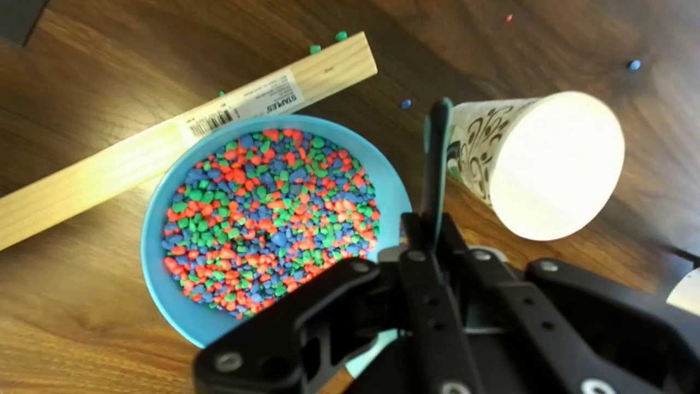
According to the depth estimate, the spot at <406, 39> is 304 millimeters from the camera.
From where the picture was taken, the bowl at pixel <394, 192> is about 275 millimeters away.
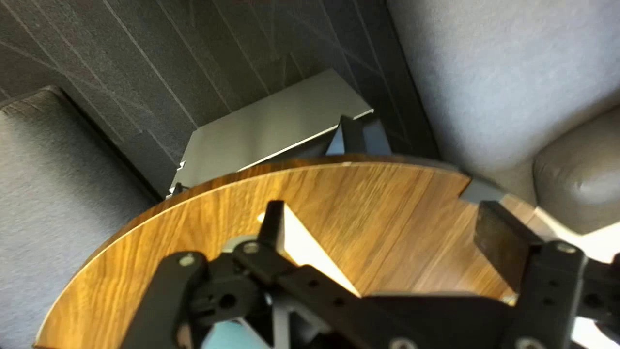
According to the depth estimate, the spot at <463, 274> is 439 millimeters from the camera.
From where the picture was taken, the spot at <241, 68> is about 1278 millimeters away.
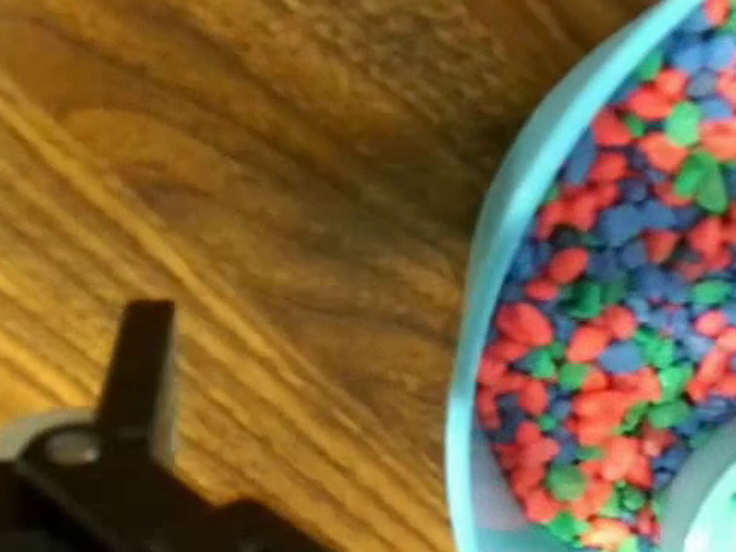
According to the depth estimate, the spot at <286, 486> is 252 millimeters from the camera.
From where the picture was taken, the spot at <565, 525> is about 263 millimeters away.
